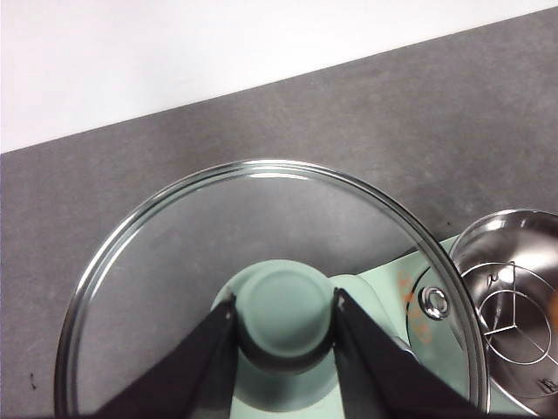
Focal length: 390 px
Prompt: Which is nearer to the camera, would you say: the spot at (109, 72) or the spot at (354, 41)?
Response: The spot at (109, 72)

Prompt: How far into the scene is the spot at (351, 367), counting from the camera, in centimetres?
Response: About 9.7 centimeters

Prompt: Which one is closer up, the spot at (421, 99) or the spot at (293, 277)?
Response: The spot at (293, 277)

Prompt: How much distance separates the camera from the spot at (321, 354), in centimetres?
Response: About 10.7 centimeters

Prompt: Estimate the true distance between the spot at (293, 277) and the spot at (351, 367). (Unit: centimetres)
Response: About 3.0 centimeters

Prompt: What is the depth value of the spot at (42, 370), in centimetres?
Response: About 36.9 centimeters

